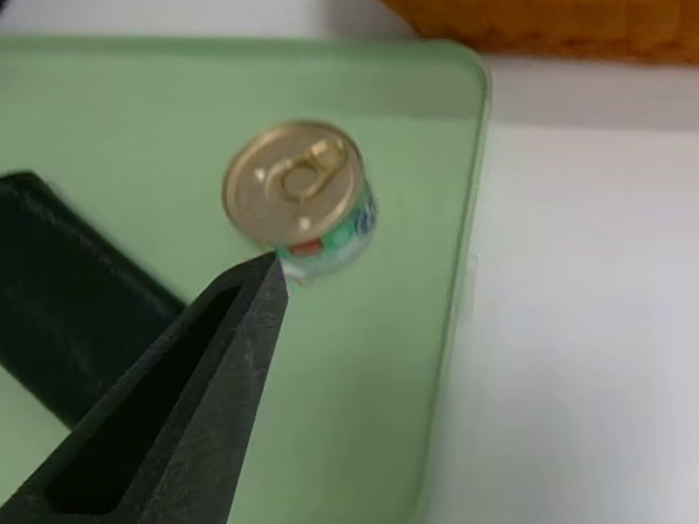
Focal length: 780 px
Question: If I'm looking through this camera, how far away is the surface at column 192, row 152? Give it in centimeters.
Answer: 44.1

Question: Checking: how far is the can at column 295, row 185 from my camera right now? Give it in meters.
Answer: 0.370

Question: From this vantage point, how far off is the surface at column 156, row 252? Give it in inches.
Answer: 16.3

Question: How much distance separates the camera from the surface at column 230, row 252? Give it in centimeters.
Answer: 40.2

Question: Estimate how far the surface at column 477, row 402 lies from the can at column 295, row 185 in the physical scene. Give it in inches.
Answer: 5.1

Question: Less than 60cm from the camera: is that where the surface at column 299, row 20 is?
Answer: Yes

